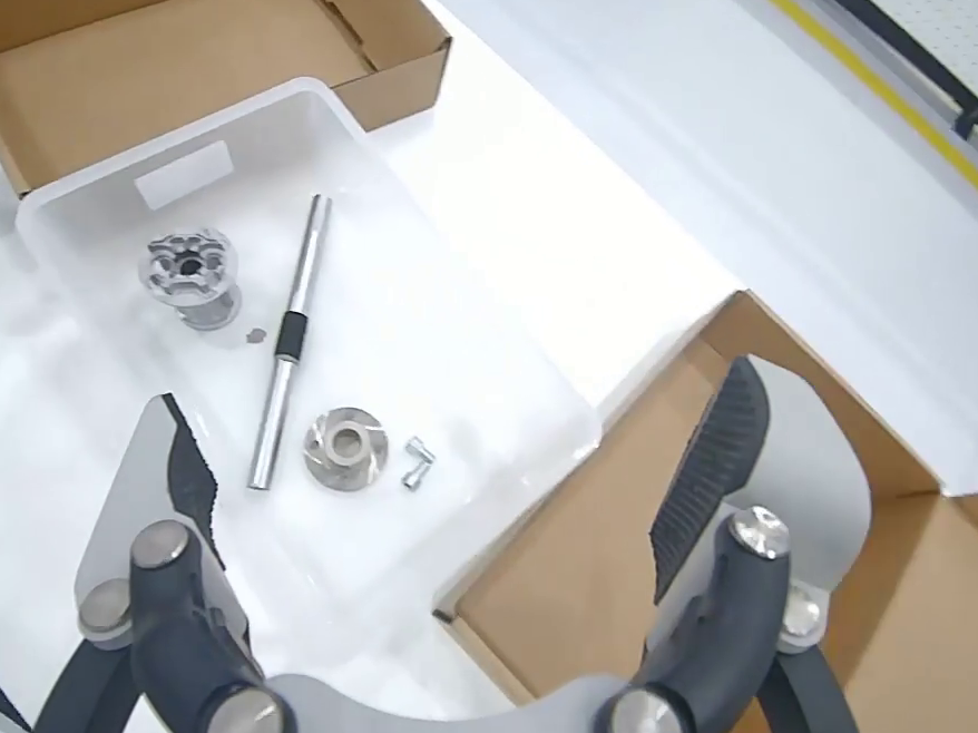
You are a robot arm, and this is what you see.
**Planning a pinch grasp on the flanged hub: how wide is it (millimetres)? Format: JSON**
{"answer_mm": 54}

**How far is the toothed wheel from where the picture was taken (millimetres)? Format: JSON**
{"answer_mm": 331}

**Based on this photo, what's the distance between the small clip at (413, 481) and the toothed wheel at (187, 270) (millimetres)? Format: JSON**
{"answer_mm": 198}

